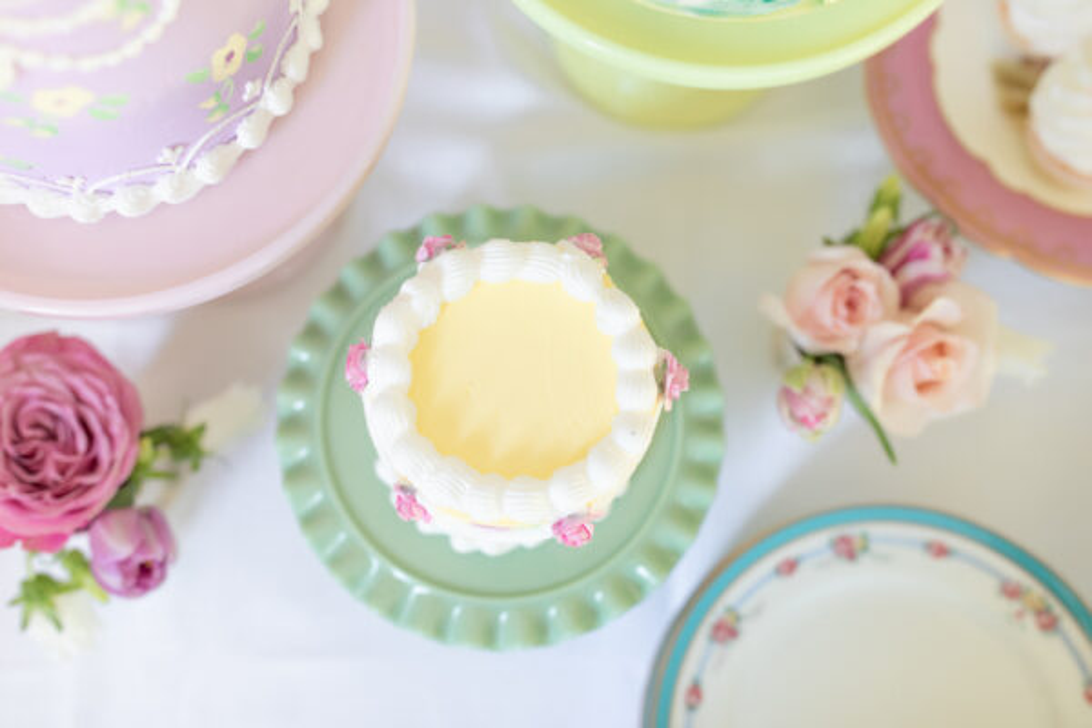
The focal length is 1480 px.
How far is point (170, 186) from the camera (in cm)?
61.8
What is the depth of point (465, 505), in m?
0.61
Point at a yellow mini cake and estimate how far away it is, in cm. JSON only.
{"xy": [510, 392], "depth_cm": 62.6}
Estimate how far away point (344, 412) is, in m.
0.72
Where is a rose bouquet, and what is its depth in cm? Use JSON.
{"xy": [889, 330], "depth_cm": 68.5}
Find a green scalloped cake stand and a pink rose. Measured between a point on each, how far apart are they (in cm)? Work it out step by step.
Green scalloped cake stand: pixel (430, 561), depth: about 70.7 cm
Pink rose: pixel (929, 361), depth: about 68.6 cm
Difference in the image plane: about 25.2 cm
Depth difference = 70.7 - 68.6 = 2.1 cm
Straight-line distance = sqrt(difference in the image plane^2 + depth difference^2) = sqrt(25.2^2 + 2.1^2) = 25.3 cm
